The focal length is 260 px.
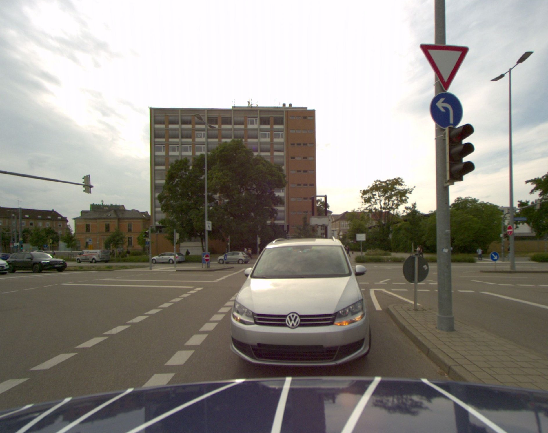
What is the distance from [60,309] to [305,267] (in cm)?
735

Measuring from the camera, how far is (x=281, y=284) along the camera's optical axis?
12.8 ft

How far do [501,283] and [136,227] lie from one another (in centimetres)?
8816

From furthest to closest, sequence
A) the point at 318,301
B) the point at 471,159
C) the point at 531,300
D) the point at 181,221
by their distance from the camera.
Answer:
the point at 181,221
the point at 531,300
the point at 471,159
the point at 318,301

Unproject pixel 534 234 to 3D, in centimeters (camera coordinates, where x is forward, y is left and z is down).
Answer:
(4529, -4752, 329)

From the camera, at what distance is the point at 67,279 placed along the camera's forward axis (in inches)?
622

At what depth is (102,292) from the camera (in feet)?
34.4

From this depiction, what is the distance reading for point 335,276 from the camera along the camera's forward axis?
4.77 m

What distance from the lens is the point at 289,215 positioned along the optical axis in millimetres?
69969

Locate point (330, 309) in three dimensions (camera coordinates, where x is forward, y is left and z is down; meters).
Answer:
(2.94, -0.66, 1.09)

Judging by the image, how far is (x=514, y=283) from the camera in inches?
408

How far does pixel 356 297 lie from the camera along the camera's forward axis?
3.23 meters

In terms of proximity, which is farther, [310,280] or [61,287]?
[61,287]

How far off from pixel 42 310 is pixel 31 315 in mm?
598

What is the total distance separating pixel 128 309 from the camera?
7365 mm

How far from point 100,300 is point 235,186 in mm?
34241

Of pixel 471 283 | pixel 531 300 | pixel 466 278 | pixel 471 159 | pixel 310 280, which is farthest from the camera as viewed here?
pixel 466 278

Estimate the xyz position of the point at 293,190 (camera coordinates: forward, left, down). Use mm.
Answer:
(70661, -5416, -6651)

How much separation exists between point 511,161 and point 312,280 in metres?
17.7

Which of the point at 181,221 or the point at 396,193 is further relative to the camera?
the point at 396,193

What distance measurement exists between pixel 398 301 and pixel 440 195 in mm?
4345

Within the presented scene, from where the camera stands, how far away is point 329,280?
15.6ft
